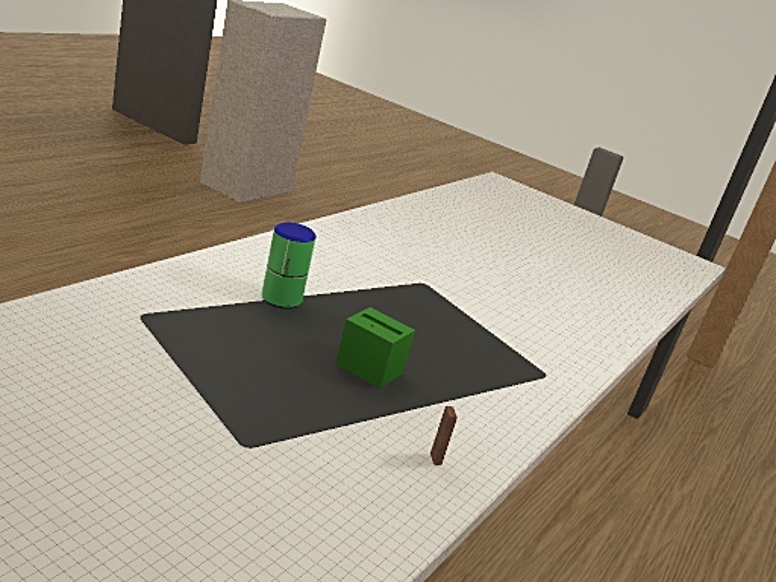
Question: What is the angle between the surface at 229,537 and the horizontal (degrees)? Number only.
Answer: 0

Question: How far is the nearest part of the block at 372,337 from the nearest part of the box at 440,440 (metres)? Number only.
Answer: 0.141

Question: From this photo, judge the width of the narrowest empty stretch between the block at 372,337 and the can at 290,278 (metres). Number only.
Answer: 0.137

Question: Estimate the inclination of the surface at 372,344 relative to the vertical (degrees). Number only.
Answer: 0

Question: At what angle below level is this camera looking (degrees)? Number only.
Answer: 25

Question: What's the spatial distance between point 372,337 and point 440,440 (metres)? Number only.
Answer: 0.191

